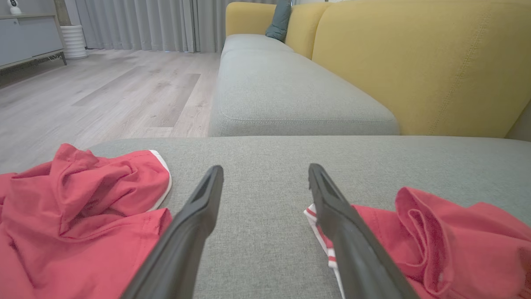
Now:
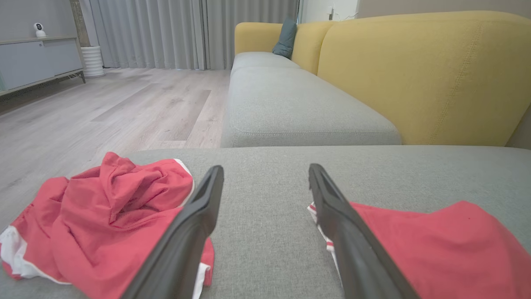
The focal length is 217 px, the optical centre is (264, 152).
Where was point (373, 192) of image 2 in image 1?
[377, 190]
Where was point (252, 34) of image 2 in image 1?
[244, 15]
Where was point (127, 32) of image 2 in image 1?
[111, 10]
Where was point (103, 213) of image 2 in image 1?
[51, 221]
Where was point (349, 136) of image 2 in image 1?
[346, 125]
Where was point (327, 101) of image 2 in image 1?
[323, 87]
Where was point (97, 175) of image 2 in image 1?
[47, 172]
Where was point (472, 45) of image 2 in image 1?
[480, 29]
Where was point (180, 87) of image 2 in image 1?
[168, 71]
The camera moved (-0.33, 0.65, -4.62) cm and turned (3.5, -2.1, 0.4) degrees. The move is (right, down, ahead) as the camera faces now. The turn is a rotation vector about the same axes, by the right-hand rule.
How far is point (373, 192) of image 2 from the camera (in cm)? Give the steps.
In image 1: (377, 190)
Lens distortion: small
Corrected for the turn = (377, 190) rotated by (-3.5, 2.1, -0.4) degrees = (389, 204)
Parallax in x = 389 − 373 = 16 px
Pixels from centre = 389 − 264 = 125 px
Depth = (focal length × move right − pixels from centre × move ahead) ÷ parallax = (217 × (-0.33) − 125 × (-4.62)) ÷ 16 = (-71.61 − (-577.5)) ÷ 16 = 505.89 ÷ 16 = 31.6 cm
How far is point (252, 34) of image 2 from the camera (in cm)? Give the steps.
In image 1: (244, 15)
Lens distortion: small
Corrected for the turn = (244, 15) rotated by (-3.5, 2.1, -0.4) degrees = (252, 33)
Parallax in y = 33 − 34 = -1 px, too small to triangulate
Depth ≈ 258.9 cm
